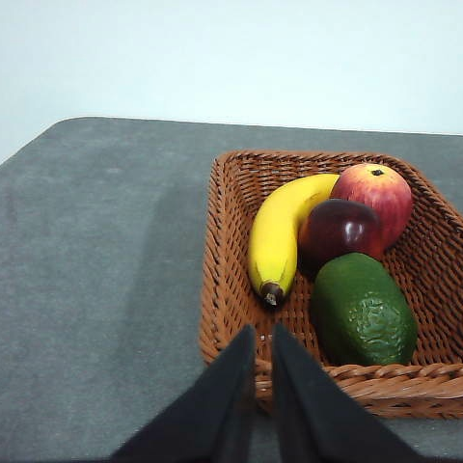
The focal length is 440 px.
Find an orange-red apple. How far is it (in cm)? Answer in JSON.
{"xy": [377, 194], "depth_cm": 34.8}
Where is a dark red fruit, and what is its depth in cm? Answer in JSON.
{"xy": [340, 231], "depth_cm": 31.2}
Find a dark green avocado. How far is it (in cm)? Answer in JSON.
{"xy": [363, 311], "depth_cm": 24.5}
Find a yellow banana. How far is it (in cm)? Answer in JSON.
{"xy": [281, 231], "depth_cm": 33.1}
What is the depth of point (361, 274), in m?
0.264
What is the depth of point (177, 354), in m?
0.284
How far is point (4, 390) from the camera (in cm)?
25.3
